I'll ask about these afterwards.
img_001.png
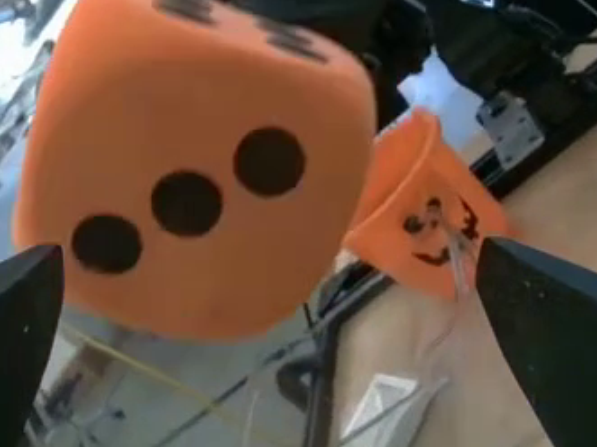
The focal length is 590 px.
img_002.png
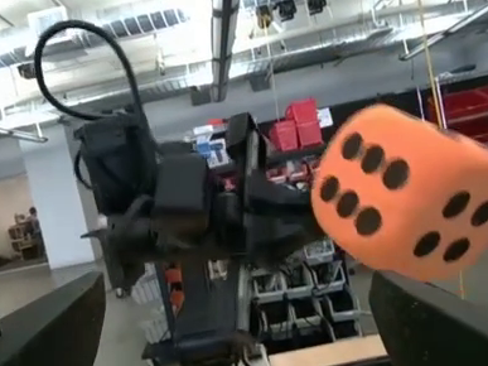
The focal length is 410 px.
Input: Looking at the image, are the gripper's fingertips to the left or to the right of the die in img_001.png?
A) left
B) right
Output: B)
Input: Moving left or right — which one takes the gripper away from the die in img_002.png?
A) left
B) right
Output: A)
